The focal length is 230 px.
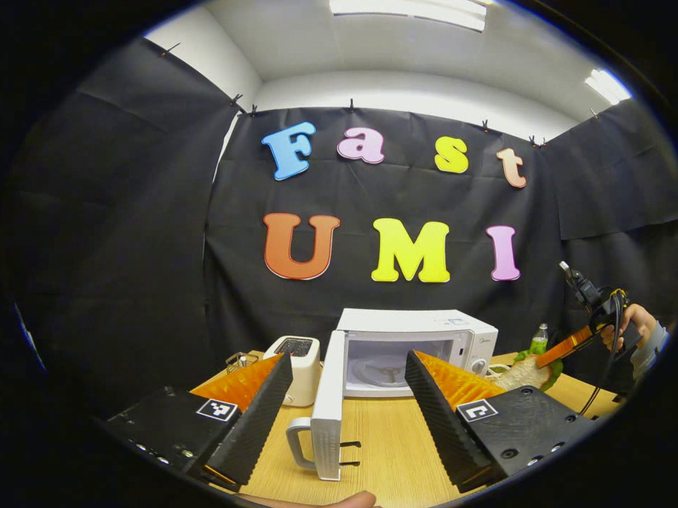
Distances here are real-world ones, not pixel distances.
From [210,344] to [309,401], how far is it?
0.669 m

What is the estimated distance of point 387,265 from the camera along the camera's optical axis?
3.072 ft

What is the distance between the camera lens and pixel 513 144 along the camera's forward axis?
95.0 cm

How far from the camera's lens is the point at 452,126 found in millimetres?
988

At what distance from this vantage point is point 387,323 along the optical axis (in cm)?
57.7

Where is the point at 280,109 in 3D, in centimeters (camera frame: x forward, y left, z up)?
(103.2, 35.4, 93.7)

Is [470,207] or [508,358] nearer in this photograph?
[508,358]

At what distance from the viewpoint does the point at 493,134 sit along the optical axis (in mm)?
973

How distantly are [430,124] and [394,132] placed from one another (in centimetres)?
23.7

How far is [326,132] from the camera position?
1012 millimetres

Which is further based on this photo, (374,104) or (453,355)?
(374,104)

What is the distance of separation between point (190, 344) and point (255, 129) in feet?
4.054

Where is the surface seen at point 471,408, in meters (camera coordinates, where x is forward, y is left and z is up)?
(0.057, -0.049, -0.068)

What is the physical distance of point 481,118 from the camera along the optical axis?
39.87 inches

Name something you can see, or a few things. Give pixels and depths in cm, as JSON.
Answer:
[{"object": "white toaster", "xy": [298, 358], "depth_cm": 49.3}]

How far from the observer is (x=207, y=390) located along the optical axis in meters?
0.079

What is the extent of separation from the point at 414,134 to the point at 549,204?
90.8 cm

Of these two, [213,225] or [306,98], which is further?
[306,98]
